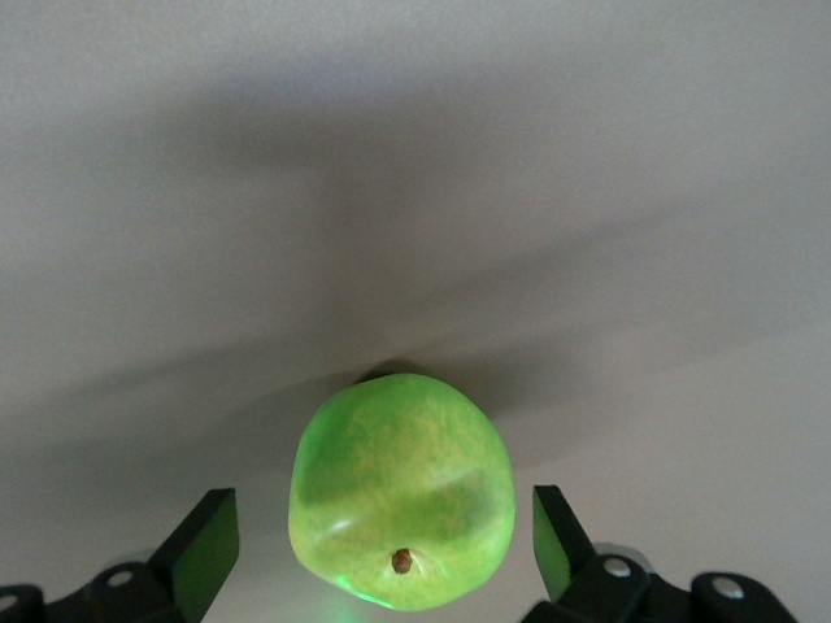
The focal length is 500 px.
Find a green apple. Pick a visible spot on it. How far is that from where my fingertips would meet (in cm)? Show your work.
Where the fingertips would meet: pixel (385, 496), depth ≈ 16.4 cm
Green apple: pixel (403, 502), depth ≈ 15.9 cm
Forward = object depth - fingertip depth = 15.9 - 16.4 = -0.5 cm
Right of the fingertips ≈ 0.6 cm
Down from the fingertips ≈ 0.0 cm
Distance = sqrt(forward^2 + right^2 + down^2) = sqrt((-0.5)^2 + 0.6^2 + 0.0^2) = 0.8 cm
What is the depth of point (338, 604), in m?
0.294
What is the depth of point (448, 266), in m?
0.183
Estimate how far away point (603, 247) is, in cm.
18.4
